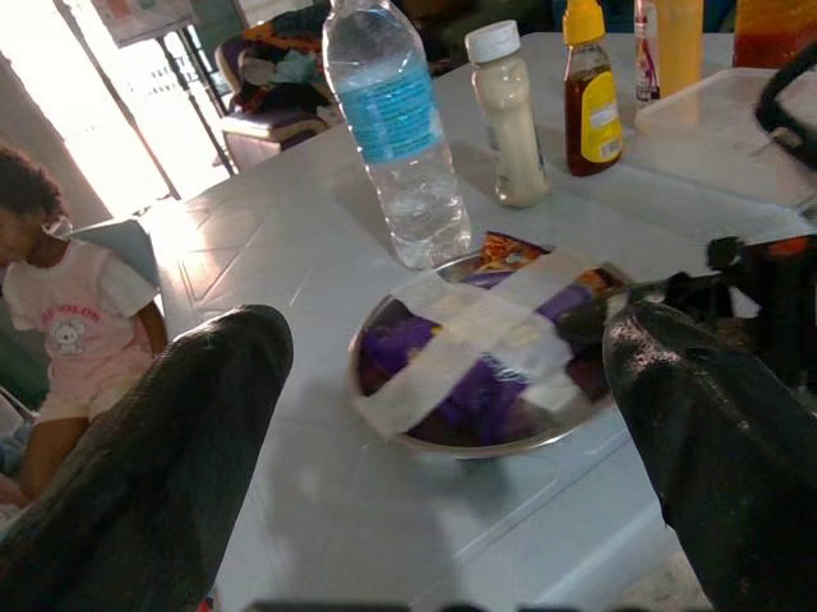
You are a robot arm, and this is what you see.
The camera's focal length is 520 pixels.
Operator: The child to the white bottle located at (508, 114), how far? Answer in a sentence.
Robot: I get 102.2 cm.
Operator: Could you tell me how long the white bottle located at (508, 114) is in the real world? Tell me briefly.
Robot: around 14.1 cm
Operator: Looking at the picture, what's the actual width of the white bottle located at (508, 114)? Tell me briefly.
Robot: Best guess: 3.6 cm.
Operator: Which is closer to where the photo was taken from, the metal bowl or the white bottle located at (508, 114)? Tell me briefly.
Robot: the metal bowl
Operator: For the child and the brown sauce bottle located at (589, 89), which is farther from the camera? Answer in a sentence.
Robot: My answer is the child.
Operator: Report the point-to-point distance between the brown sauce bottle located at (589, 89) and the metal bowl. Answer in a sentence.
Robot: That's roughly 32.6 cm.
